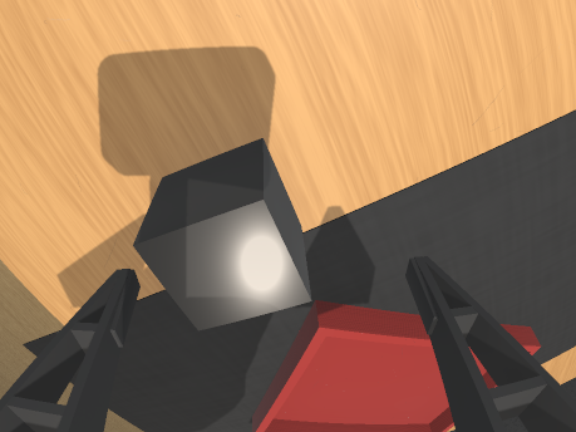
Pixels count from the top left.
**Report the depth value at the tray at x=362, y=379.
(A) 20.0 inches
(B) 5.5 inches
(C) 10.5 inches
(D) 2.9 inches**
(C) 10.5 inches

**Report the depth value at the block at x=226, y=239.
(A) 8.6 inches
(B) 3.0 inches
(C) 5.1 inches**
(C) 5.1 inches

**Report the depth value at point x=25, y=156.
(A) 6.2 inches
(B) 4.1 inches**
(A) 6.2 inches

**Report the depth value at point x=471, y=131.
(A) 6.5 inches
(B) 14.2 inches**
(A) 6.5 inches

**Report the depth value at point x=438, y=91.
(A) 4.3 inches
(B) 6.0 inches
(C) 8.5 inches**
(B) 6.0 inches

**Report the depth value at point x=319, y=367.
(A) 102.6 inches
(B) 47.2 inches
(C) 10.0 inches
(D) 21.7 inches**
(C) 10.0 inches

